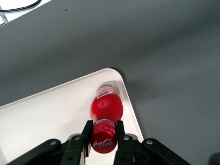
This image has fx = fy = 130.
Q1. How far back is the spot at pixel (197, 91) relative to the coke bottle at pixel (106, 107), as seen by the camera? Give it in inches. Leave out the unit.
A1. 5.0

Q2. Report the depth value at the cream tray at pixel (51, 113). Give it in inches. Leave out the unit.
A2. 12.7

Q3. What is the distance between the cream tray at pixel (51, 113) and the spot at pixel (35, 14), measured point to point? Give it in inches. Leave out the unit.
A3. 9.1

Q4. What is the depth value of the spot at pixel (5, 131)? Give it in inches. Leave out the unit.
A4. 13.1

